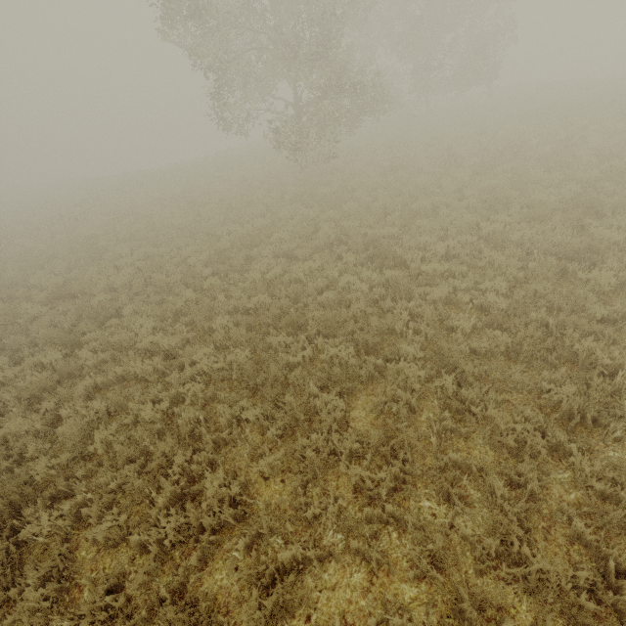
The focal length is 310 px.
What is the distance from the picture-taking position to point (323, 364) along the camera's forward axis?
5797mm

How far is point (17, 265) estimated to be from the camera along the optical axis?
14195 mm

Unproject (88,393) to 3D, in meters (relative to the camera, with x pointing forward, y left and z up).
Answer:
(6.59, 4.73, -1.70)

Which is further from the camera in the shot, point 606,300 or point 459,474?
point 606,300

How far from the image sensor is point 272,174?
19188 mm

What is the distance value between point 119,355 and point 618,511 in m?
8.57

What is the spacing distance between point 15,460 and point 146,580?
3935 millimetres

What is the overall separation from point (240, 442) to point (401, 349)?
310 cm

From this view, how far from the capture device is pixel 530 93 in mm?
25719

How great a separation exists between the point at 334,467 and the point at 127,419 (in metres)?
3.89

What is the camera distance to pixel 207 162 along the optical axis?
1155 inches

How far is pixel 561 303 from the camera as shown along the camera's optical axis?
602 centimetres

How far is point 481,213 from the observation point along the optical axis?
32.1 feet

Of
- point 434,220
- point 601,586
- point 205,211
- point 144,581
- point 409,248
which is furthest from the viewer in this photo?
point 205,211

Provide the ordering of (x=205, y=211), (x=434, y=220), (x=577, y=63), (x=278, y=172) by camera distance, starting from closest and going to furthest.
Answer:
(x=434, y=220) → (x=205, y=211) → (x=278, y=172) → (x=577, y=63)

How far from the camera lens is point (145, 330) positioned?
24.8 ft

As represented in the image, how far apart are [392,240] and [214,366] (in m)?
6.66

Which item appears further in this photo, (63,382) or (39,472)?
(63,382)

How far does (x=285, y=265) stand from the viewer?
9.38m

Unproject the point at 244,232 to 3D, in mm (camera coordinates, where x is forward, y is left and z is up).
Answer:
(11906, 2623, 3070)

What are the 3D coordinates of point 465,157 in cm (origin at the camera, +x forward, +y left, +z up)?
(1463, -711, 725)

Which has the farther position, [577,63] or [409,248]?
[577,63]
